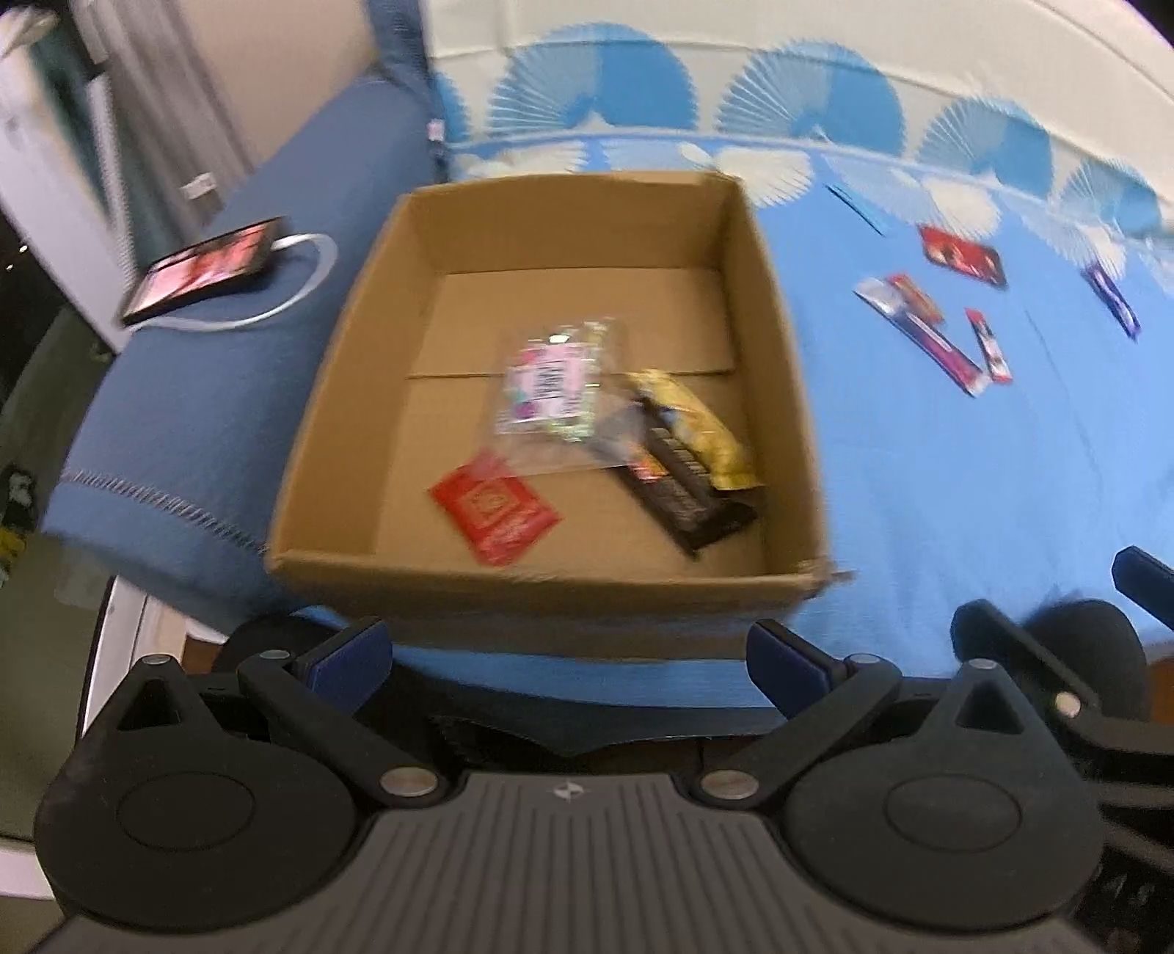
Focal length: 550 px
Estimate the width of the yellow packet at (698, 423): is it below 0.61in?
No.
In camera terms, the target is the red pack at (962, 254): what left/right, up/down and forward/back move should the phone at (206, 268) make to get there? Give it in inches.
Right by 29.2in, up by 4.3in and forward by 6.0in.
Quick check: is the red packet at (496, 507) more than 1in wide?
Yes.
